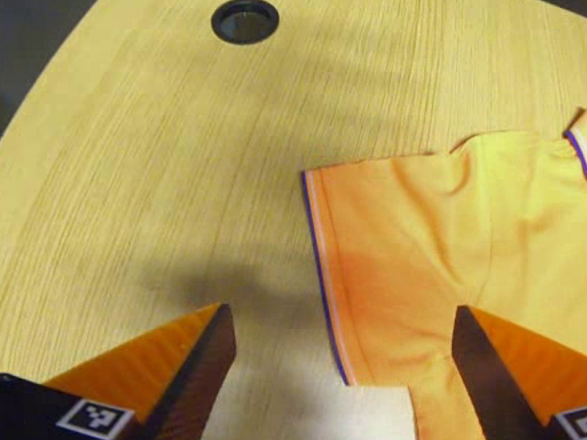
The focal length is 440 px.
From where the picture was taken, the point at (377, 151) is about 11.3 in away.
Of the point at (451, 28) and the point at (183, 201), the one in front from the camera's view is the point at (183, 201).
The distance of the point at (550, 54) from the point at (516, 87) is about 2.8 in.
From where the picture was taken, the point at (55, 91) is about 11.4 in away.
